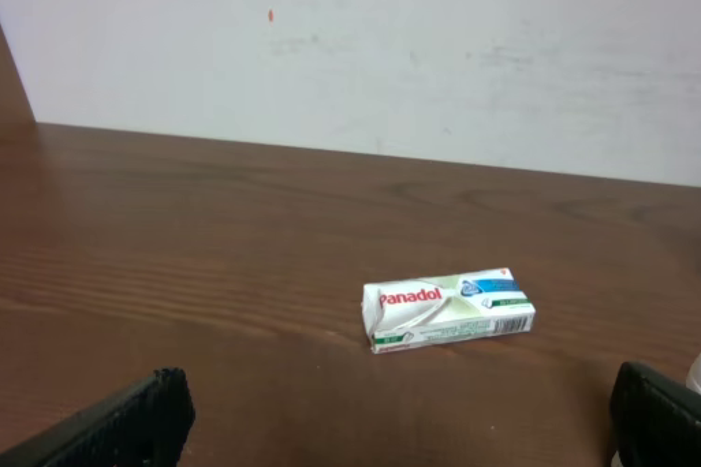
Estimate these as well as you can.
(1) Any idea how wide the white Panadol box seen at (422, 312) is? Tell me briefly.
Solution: Maybe 1.9 in.
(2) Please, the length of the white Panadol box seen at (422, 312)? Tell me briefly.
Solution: That's around 4.8 in.
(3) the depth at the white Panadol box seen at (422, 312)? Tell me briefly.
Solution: The camera is 12.5 in from the white Panadol box seen at (422, 312).
